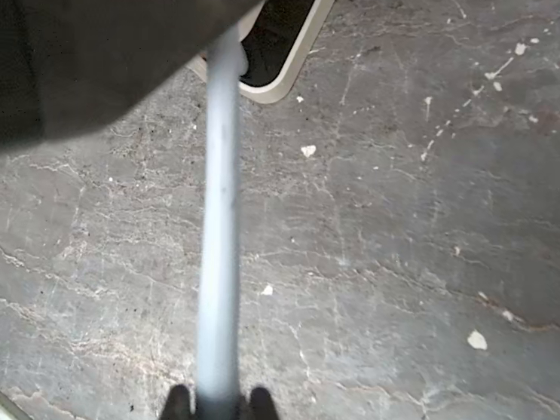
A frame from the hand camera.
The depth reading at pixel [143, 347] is 28.4 cm.
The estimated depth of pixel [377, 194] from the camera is 26.1 cm.
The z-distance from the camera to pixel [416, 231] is 25.6 cm.
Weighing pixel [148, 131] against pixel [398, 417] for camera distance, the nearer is pixel [398, 417].
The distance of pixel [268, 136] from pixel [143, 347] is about 12.7 cm.
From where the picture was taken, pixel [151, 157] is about 29.1 cm away.
